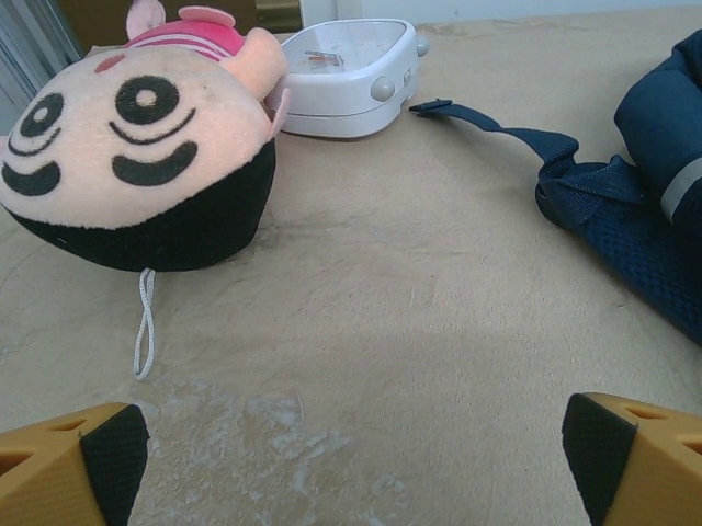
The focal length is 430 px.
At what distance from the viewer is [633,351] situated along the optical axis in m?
0.17

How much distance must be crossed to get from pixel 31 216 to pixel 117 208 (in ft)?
0.14

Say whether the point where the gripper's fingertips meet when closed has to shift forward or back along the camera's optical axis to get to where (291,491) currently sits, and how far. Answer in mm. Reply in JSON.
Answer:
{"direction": "forward", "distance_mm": 54}

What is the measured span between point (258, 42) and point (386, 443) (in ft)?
0.67

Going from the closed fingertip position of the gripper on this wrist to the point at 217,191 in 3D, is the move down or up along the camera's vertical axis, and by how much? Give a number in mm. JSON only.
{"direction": "up", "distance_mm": 61}

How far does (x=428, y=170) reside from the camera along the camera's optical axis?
0.25 meters

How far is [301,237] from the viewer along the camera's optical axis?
224 millimetres

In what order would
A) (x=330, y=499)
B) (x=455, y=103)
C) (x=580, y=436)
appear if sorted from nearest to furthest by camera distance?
(x=580, y=436), (x=330, y=499), (x=455, y=103)

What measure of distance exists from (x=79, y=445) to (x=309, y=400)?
10.2 centimetres

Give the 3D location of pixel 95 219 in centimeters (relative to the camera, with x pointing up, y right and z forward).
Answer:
(1.5, -9.5, 16.1)

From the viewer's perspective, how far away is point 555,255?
204mm

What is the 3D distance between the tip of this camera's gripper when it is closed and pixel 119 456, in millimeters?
48

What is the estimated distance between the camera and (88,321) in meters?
0.20

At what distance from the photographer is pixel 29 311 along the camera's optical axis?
20.6cm

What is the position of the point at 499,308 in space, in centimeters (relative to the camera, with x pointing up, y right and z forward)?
(-2.1, 6.8, 18.8)

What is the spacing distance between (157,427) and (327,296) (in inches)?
3.45

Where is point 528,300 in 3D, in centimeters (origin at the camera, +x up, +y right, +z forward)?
(-1.8, 8.1, 19.0)

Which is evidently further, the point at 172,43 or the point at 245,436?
the point at 172,43

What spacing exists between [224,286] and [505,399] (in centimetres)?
13.4

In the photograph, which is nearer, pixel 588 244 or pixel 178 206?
pixel 178 206

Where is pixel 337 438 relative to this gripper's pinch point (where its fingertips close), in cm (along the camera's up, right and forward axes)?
(-3.2, -0.4, 6.4)

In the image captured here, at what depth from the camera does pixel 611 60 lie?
1.038ft

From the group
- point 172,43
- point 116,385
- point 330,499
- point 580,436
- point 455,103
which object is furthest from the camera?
point 455,103

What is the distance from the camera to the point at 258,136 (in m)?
0.17

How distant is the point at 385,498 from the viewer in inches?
5.68

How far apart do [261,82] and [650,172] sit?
19.5cm

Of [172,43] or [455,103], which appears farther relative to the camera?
[455,103]
